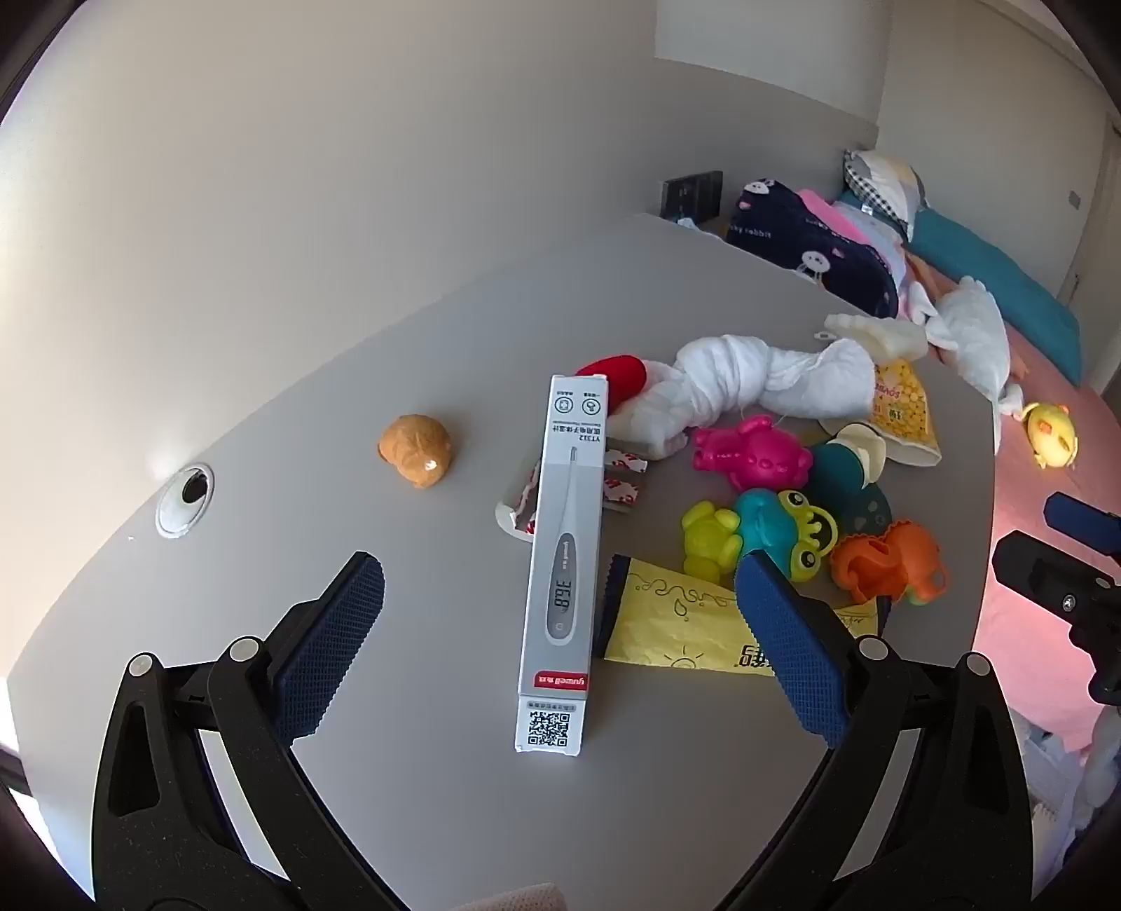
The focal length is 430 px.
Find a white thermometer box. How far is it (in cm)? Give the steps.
Pixel: (560, 560)
Edge pixels: (530, 560), (597, 567)
Span in pixels = √((597 − 530)² + (567 − 560)²) = 67 px
Actual span ≈ 2.6 cm
Depth = focal length × actual span / span in pixels = 430 × 2.6 / 67 = 16.7 cm
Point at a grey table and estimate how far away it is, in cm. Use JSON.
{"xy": [421, 350], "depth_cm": 31.8}
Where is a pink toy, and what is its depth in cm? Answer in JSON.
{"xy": [750, 455], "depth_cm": 21.2}
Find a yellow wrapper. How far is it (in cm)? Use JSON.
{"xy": [673, 624], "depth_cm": 16.9}
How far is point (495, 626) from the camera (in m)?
0.188
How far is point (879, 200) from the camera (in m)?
1.158
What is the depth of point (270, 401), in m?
0.287
